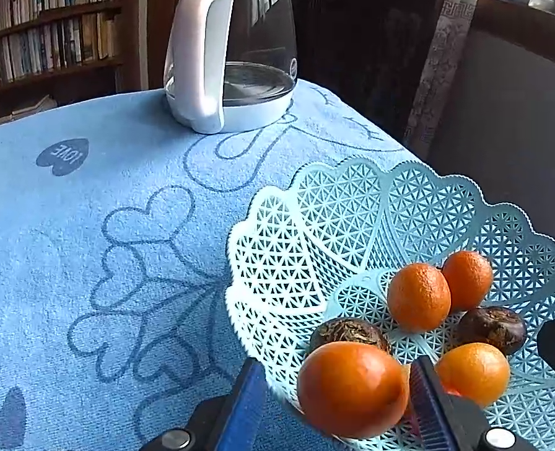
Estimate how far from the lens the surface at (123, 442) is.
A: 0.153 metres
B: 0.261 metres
A
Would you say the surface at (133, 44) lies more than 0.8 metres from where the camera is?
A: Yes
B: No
A
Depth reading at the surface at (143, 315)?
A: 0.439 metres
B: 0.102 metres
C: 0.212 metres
C
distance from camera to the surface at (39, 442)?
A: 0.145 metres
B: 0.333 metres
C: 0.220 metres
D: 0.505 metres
A
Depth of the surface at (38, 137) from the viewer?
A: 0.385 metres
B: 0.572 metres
A
